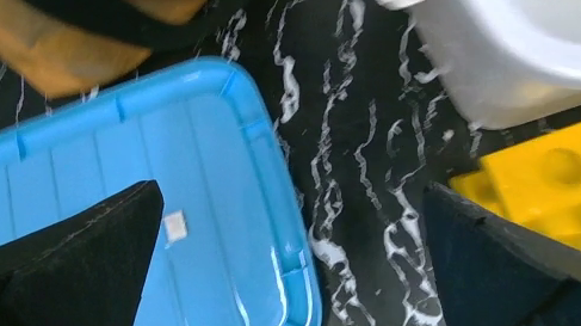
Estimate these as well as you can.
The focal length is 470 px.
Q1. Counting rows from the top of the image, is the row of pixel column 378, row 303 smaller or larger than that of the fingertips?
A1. Larger.

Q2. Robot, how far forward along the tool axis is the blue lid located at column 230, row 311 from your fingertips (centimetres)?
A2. Roughly 3.4 cm.

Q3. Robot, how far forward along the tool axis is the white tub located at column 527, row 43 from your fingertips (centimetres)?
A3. Roughly 5.2 cm.

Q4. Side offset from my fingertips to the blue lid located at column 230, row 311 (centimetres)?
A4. 4.4 cm to the left.

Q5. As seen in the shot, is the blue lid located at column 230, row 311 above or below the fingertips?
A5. Below.

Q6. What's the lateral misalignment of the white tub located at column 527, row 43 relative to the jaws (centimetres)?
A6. 8.7 cm to the right.

